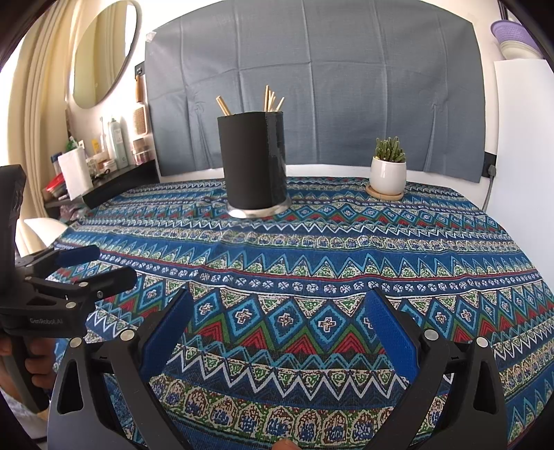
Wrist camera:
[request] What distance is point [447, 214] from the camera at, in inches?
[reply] 12 inches
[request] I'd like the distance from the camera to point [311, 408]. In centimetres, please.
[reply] 10 centimetres
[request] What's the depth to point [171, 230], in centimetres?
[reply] 32 centimetres
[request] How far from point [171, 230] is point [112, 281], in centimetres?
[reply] 21 centimetres
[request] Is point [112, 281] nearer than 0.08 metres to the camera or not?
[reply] no
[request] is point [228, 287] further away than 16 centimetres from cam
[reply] yes
